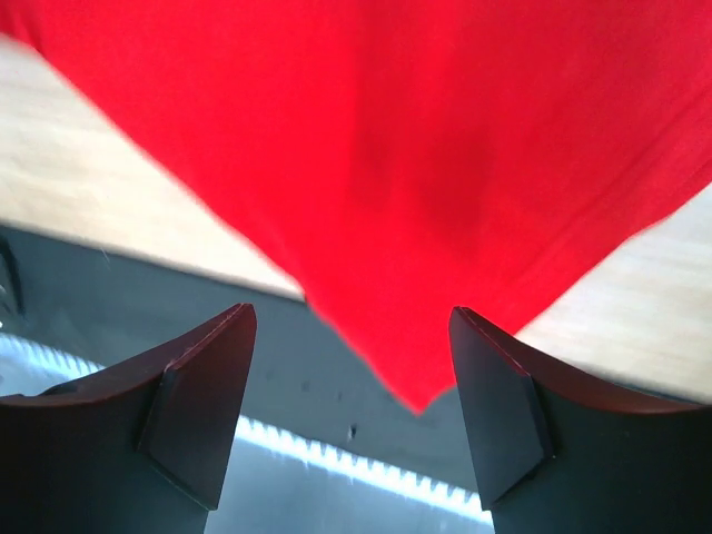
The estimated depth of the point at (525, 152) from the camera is 7.2 inches.
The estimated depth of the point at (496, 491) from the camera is 4.0 inches.
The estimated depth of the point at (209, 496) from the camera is 4.2 inches.
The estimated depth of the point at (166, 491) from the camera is 3.3 inches.
